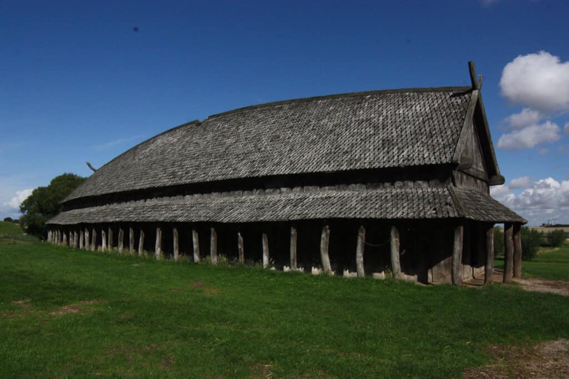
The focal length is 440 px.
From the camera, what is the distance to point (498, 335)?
9164 mm

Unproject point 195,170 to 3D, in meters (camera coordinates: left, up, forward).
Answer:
(5.18, 1.13, 25.41)

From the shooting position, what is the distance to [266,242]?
63.0ft

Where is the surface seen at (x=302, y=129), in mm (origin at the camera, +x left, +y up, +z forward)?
(-974, 3268, 23609)

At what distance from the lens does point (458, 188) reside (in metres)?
17.1

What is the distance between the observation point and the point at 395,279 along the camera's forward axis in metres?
15.6

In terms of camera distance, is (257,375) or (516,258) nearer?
(257,375)

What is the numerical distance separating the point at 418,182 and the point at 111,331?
12.3 meters

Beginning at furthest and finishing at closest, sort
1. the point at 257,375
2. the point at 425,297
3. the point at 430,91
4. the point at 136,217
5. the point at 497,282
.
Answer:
1. the point at 136,217
2. the point at 430,91
3. the point at 497,282
4. the point at 425,297
5. the point at 257,375

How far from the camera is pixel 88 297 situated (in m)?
13.0

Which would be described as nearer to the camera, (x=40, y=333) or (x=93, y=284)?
(x=40, y=333)

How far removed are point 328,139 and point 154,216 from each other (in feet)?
34.9

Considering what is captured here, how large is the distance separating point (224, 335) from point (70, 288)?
7.87m

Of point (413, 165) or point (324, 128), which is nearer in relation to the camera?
point (413, 165)

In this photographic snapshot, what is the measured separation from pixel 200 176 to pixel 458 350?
60.1 ft

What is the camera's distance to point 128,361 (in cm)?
747

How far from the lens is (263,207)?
65.2 feet

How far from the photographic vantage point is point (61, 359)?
24.6ft

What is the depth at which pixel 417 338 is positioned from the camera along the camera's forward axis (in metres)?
8.82

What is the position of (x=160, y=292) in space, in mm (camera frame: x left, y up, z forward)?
(3963, -3280, 13961)

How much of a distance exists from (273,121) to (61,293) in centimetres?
1586

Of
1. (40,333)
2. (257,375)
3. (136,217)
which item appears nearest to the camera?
(257,375)

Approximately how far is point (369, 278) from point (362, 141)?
6.56 meters
